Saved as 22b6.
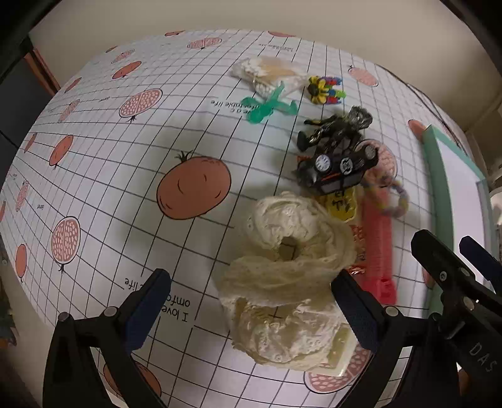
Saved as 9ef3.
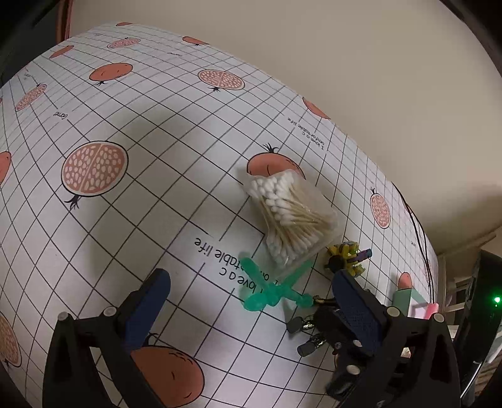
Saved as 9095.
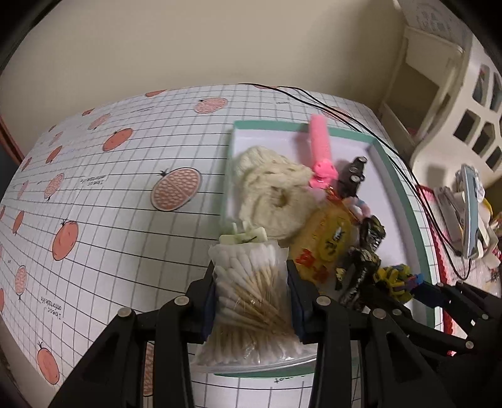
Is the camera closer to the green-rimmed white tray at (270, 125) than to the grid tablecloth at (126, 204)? no
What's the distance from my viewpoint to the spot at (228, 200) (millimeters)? 203
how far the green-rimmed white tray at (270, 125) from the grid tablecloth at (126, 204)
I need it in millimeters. 218
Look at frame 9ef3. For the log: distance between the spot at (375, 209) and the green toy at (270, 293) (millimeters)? 211
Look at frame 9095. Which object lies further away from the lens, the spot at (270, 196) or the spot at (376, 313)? spot at (270, 196)
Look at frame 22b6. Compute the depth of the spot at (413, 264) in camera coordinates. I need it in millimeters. 161
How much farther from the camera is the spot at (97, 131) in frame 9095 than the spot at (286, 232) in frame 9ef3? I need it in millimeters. 160
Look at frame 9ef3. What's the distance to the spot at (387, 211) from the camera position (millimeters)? 253
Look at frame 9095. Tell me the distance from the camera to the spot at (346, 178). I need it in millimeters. 197
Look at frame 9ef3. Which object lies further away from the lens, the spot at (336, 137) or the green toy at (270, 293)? spot at (336, 137)
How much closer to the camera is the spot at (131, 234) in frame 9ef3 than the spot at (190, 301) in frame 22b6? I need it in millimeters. 44
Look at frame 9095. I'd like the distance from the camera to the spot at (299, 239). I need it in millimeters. 160
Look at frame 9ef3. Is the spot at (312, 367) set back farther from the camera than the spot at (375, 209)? no
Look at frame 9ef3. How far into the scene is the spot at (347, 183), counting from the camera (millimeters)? 236
